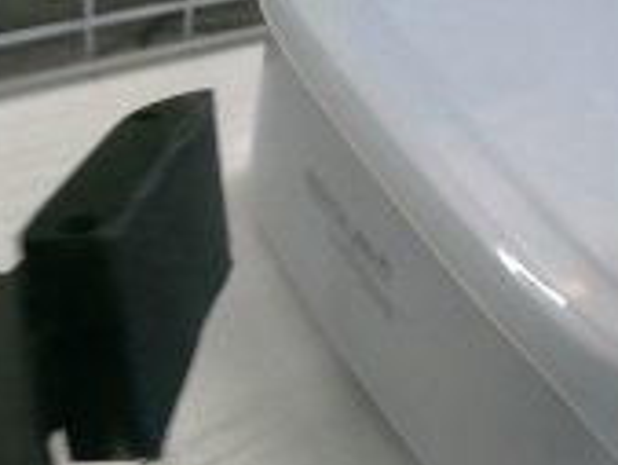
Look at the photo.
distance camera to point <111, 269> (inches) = 3
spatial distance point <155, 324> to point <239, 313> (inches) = 11
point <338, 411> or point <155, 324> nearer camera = point <155, 324>
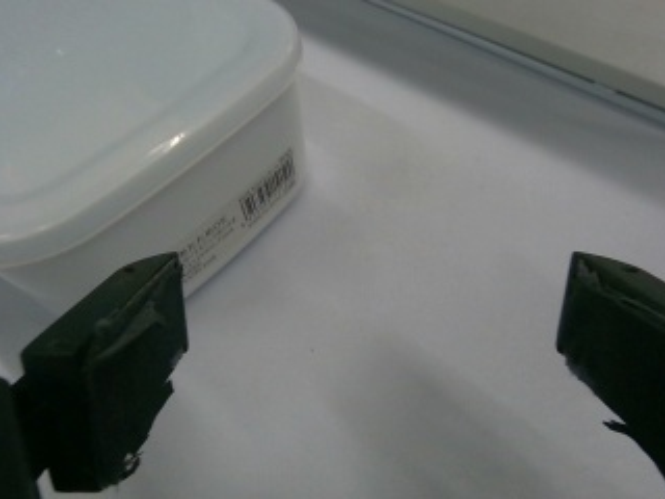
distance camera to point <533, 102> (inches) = 8
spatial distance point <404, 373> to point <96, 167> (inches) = 4
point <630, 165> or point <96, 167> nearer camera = point <96, 167>
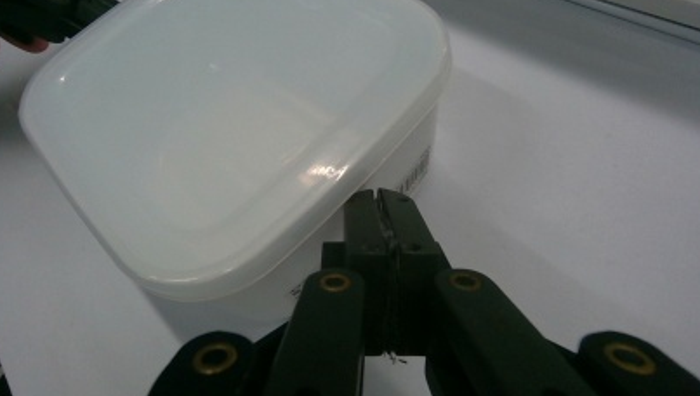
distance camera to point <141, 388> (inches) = 5
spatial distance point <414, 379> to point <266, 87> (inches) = 4
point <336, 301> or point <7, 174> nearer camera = point <336, 301>
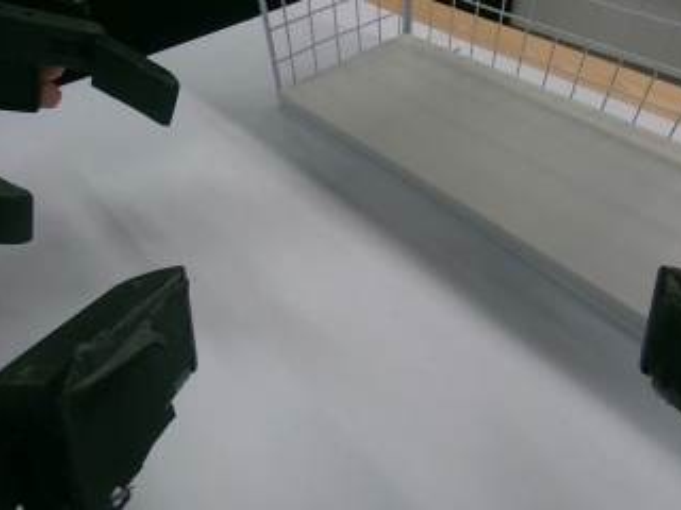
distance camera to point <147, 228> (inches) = 12
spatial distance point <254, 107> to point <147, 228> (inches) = 6
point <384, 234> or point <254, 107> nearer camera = point <384, 234>
